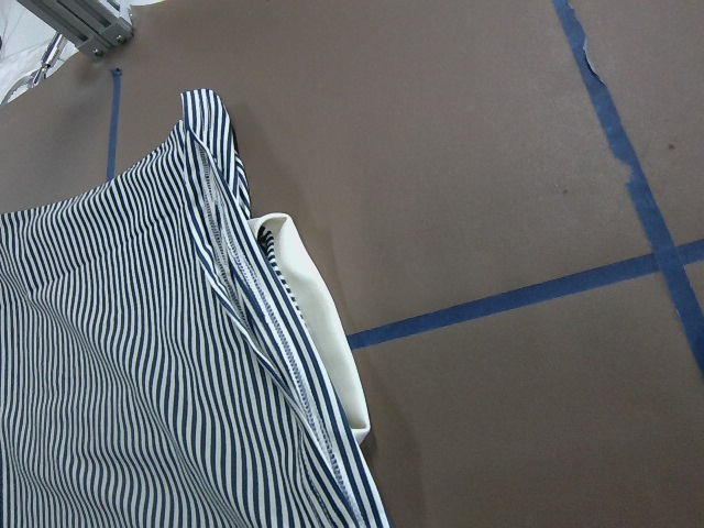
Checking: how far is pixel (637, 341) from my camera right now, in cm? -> 24.3 centimeters
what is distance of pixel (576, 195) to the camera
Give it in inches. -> 10.9 inches
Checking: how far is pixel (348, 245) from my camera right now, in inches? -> 13.2 inches
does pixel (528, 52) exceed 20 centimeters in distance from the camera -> Yes
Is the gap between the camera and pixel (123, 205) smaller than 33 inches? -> Yes
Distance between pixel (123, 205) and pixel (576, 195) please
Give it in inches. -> 14.2 inches
